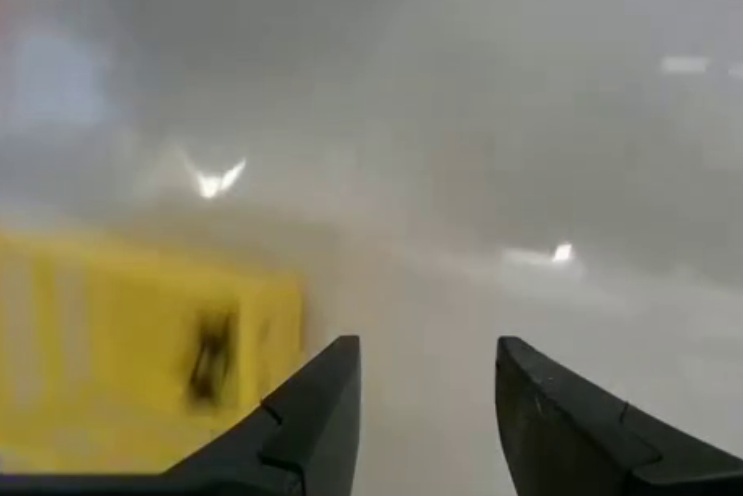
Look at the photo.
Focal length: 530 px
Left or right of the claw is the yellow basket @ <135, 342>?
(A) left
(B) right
A
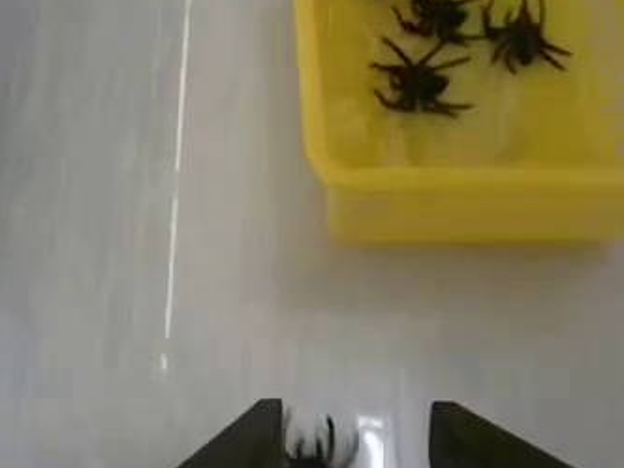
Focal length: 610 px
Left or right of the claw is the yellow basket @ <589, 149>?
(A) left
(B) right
B
